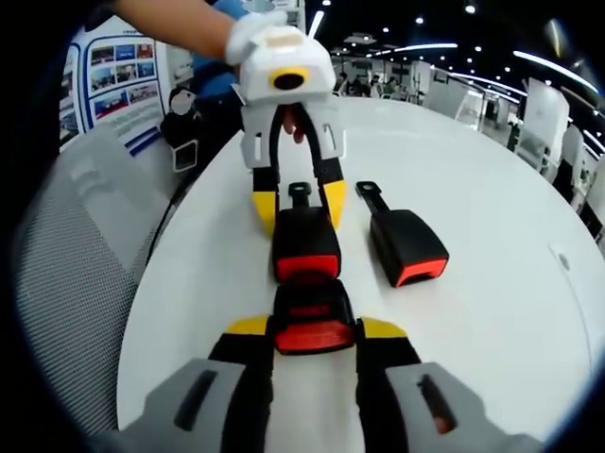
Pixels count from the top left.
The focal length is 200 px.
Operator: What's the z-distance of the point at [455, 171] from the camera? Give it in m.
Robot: approx. 0.302 m
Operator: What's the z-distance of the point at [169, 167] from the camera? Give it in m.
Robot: approx. 1.504 m
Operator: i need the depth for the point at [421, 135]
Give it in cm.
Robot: approx. 47.2 cm
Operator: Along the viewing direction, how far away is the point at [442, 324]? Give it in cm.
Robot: approx. 11.7 cm
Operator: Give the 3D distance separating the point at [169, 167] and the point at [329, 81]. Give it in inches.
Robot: approx. 79.1 in
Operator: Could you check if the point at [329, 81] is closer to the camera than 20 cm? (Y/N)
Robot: Y
